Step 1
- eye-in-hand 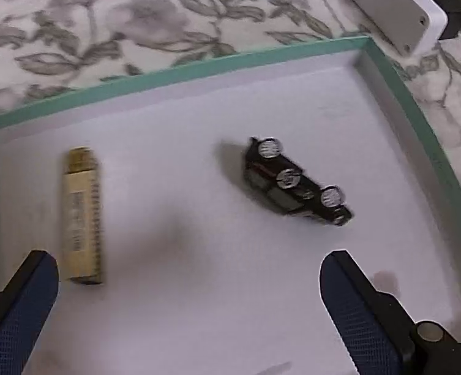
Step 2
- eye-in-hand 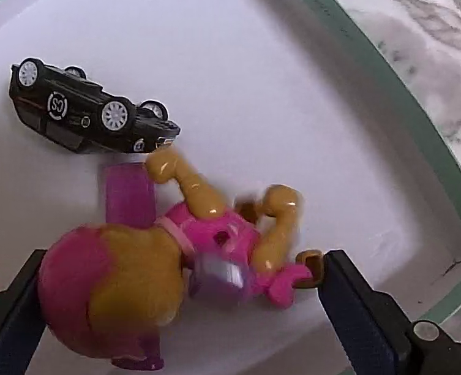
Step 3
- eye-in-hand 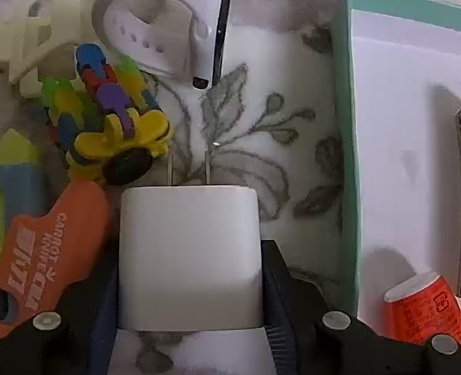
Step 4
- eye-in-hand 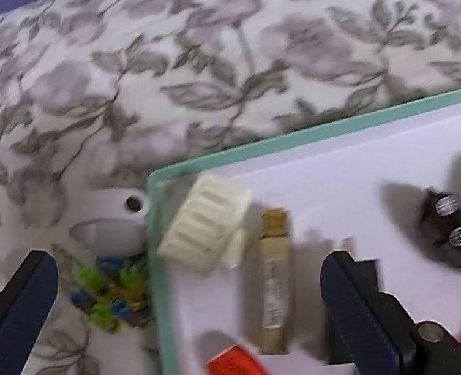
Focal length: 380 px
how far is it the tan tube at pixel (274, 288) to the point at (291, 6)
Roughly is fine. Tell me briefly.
Straight line: 23 centimetres.
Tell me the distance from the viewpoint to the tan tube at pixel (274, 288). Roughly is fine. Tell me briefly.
Approximately 19 centimetres.
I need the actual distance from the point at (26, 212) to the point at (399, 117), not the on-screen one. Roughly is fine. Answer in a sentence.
The distance is about 28 centimetres.
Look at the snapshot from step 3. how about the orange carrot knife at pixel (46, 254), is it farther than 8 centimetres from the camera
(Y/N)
Y
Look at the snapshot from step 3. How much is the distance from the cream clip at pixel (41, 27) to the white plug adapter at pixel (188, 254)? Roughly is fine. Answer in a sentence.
They're about 10 centimetres apart.
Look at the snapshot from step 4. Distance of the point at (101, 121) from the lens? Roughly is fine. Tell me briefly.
Maybe 28 centimetres.
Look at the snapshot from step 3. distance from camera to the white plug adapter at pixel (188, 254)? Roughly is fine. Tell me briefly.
Roughly 10 centimetres.
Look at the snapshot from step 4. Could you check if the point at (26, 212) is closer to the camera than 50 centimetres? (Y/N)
Y
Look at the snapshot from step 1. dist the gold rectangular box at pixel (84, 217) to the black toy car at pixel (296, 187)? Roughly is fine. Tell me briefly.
Around 12 centimetres.
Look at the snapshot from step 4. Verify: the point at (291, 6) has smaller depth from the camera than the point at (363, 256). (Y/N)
N
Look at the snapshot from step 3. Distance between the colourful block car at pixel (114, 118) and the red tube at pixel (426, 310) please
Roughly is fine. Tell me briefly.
Close to 11 centimetres.
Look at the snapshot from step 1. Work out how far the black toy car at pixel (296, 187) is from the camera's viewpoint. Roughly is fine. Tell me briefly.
Somewhere near 20 centimetres.
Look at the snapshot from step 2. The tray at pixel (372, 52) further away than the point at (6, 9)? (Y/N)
N
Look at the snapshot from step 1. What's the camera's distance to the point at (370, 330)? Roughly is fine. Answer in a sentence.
The point at (370, 330) sits about 8 centimetres away.
